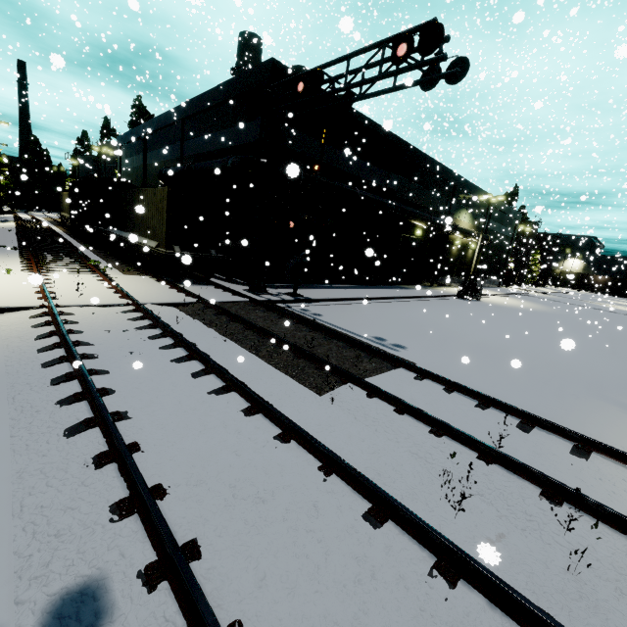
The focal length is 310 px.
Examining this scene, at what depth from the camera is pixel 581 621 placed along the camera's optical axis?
8.97 ft

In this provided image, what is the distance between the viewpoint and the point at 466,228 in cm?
3183

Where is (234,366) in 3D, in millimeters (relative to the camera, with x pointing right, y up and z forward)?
(-1710, -1158, 6797)

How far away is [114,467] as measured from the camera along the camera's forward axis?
3637 millimetres

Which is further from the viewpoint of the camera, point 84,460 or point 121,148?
point 121,148

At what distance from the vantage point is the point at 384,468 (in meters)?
4.32

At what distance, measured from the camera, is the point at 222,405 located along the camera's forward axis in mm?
5289

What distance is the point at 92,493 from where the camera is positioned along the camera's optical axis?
10.9 ft

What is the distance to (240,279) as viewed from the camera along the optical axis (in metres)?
18.3

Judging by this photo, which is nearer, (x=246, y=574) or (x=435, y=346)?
(x=246, y=574)

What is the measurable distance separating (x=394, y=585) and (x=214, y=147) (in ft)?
74.2

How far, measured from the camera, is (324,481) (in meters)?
3.93

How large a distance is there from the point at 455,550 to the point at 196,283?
14.5m

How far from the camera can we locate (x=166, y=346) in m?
7.31

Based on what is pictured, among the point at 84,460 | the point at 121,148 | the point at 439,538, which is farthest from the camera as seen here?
the point at 121,148

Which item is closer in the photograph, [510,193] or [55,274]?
[55,274]

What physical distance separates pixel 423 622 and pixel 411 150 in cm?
2705

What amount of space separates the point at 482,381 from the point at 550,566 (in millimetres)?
5874

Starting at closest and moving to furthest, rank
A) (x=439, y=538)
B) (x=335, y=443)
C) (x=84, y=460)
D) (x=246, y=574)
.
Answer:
(x=246, y=574)
(x=439, y=538)
(x=84, y=460)
(x=335, y=443)

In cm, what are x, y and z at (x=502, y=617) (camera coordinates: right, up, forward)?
(161, -260, 268)

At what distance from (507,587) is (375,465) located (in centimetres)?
184

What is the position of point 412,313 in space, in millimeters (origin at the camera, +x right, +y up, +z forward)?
(5437, -27, 17141)

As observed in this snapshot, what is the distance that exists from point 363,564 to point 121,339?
690 centimetres
